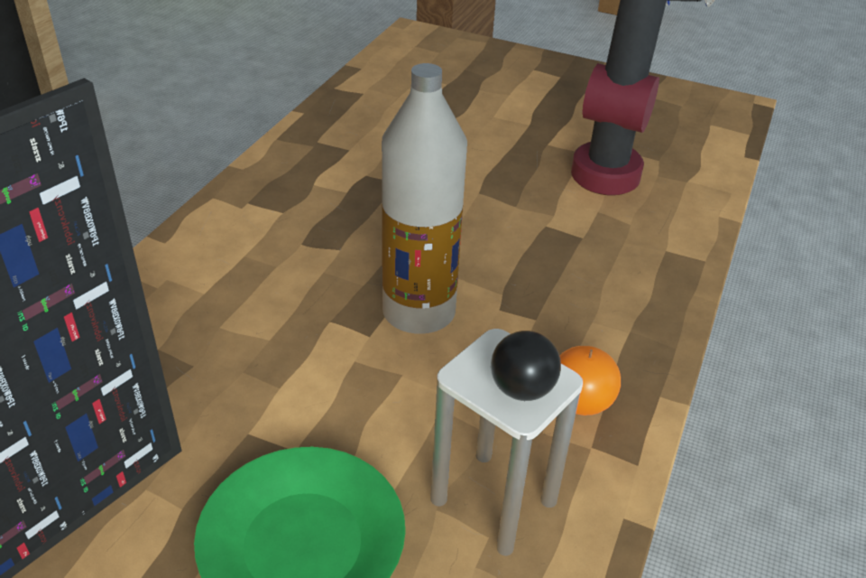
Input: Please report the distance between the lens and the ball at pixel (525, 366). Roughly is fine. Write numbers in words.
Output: sixty-seven centimetres
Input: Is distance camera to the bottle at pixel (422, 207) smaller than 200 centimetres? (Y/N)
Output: Y
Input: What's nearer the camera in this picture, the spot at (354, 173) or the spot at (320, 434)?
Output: the spot at (320, 434)
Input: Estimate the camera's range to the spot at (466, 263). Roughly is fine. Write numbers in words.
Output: one hundred twelve centimetres
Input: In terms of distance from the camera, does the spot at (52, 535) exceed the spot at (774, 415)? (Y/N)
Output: N
